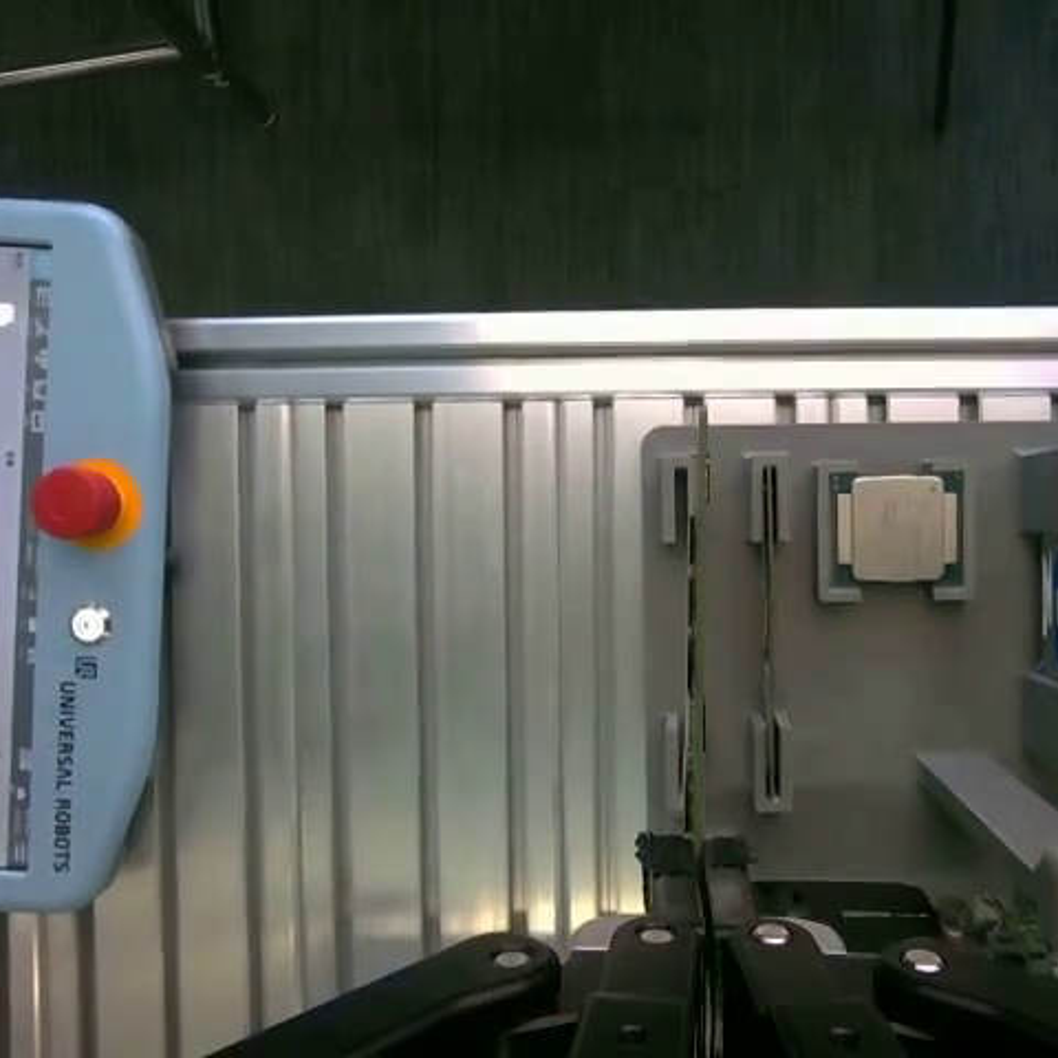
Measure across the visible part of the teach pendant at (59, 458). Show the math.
Actual size ≈ 29.3 cm
Endpoints: (59, 203), (59, 911)
Size in the image = 911 − 203 = 708 px
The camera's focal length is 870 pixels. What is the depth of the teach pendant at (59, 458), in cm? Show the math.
Distance from the camera = focal length × actual size / size in the image = 870 × 29.3 / 708 = 36.0 cm
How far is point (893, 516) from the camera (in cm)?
35.7
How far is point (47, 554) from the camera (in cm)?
35.4
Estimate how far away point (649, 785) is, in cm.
37.5
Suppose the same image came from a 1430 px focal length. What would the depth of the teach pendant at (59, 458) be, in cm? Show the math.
Distance from the camera = focal length × actual size / size in the image = 1430 × 29.3 / 708 = 59.2 cm
